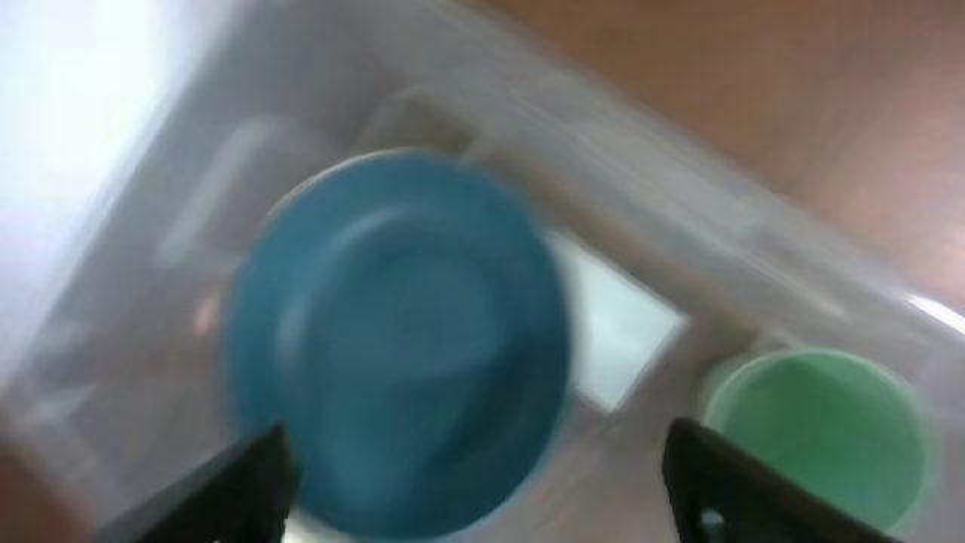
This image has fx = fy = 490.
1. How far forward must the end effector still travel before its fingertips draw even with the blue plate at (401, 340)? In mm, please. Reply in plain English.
The remaining forward travel before the fingers are even with the blue plate at (401, 340) is 188mm.
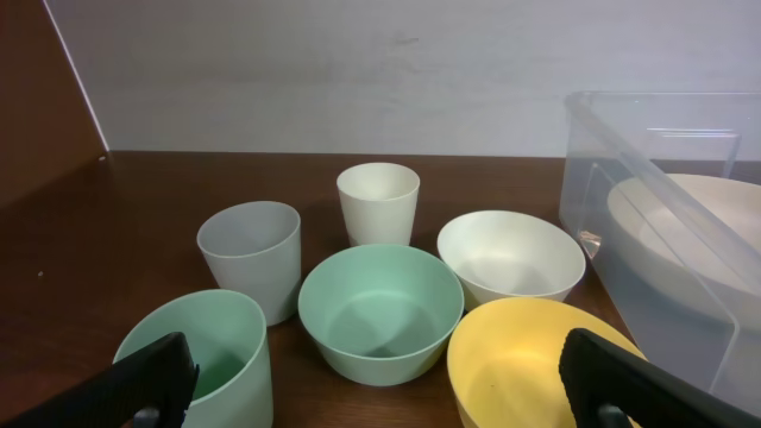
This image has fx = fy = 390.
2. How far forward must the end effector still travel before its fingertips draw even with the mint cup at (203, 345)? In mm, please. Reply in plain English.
The remaining forward travel before the fingers are even with the mint cup at (203, 345) is 111mm.
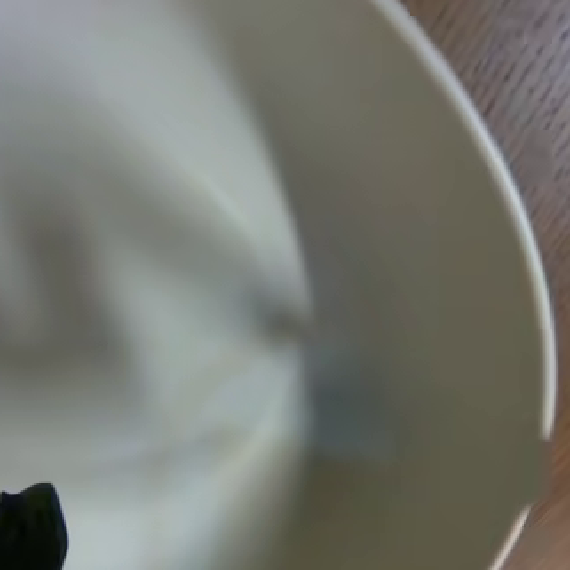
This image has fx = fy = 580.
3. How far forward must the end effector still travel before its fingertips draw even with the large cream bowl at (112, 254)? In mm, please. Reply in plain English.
The remaining forward travel before the fingers are even with the large cream bowl at (112, 254) is 46mm.
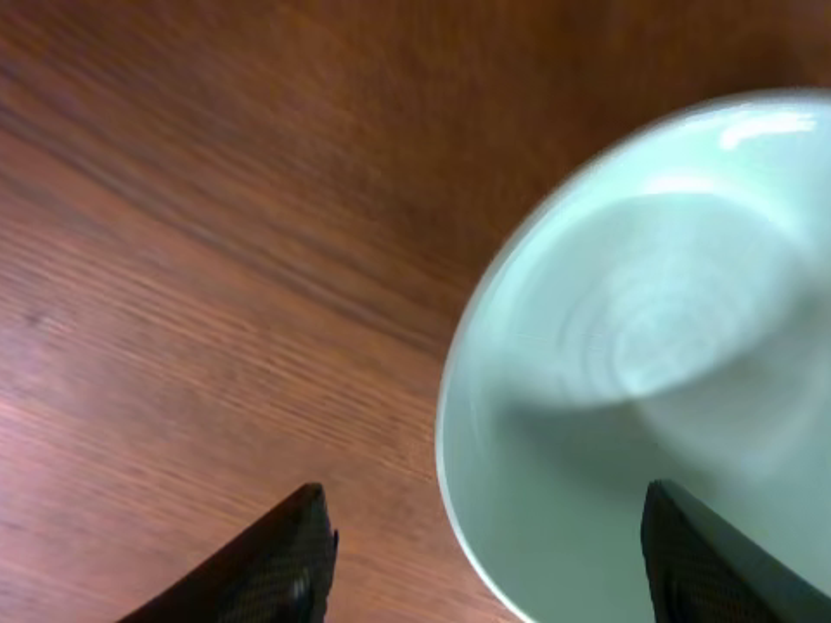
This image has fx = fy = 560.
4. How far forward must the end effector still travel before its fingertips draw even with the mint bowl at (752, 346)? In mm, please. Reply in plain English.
The remaining forward travel before the fingers are even with the mint bowl at (752, 346) is 64mm.
